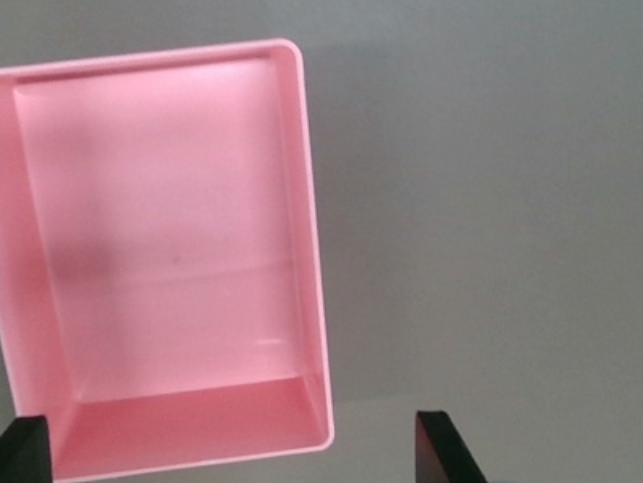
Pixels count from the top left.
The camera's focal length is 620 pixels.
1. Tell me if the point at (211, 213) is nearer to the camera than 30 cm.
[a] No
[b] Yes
a
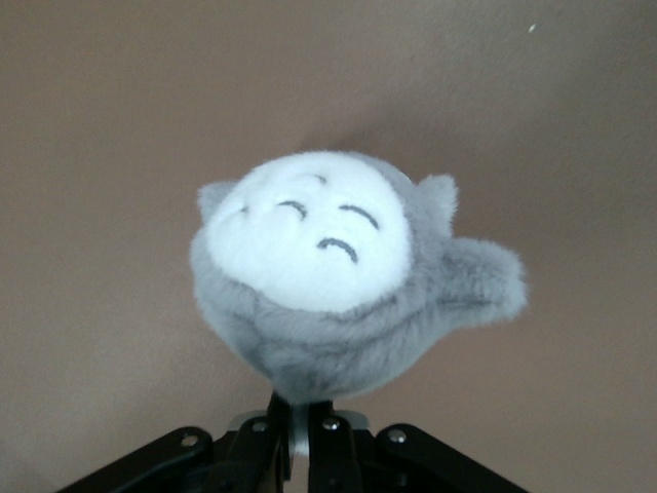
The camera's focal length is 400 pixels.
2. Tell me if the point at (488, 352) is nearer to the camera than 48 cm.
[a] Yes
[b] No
a
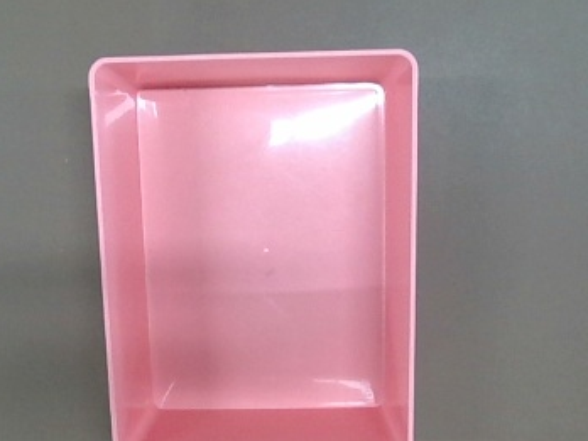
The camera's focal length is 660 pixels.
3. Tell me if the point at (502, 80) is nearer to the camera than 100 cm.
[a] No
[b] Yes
b
